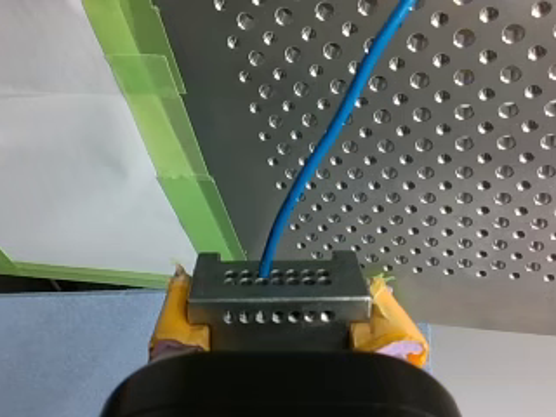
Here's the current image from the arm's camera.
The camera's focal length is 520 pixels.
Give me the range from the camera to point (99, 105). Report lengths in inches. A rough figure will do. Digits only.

13

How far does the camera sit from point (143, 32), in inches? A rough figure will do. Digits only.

11

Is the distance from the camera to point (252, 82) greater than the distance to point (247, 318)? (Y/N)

Y

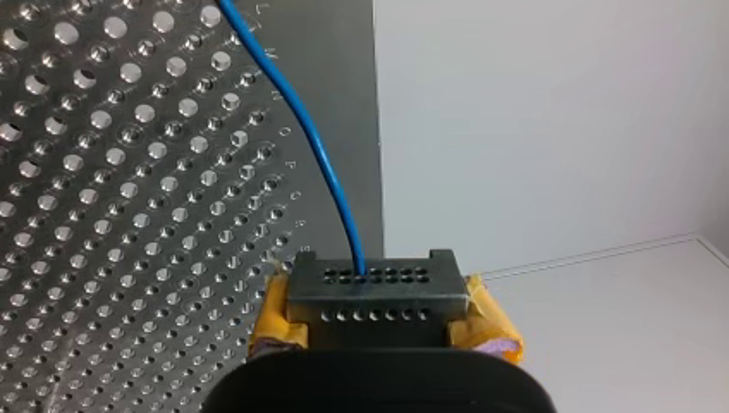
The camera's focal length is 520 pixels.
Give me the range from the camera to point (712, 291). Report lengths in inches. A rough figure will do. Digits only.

49

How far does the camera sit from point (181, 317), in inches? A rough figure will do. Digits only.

13

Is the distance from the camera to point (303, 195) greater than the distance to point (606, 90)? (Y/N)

N

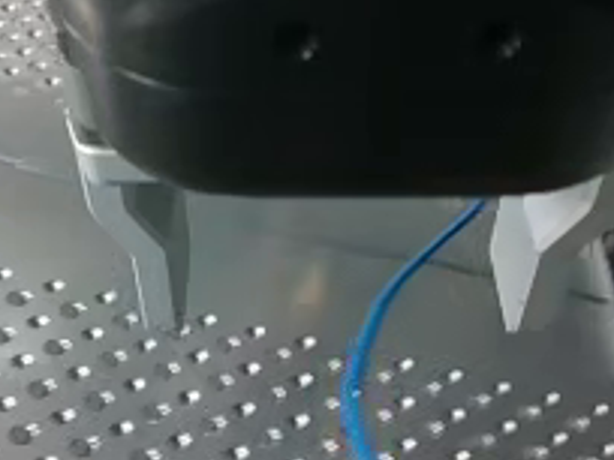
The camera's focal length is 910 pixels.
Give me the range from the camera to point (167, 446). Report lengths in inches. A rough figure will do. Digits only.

12

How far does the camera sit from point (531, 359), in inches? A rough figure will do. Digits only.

15

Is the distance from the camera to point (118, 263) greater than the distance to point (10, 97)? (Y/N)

N

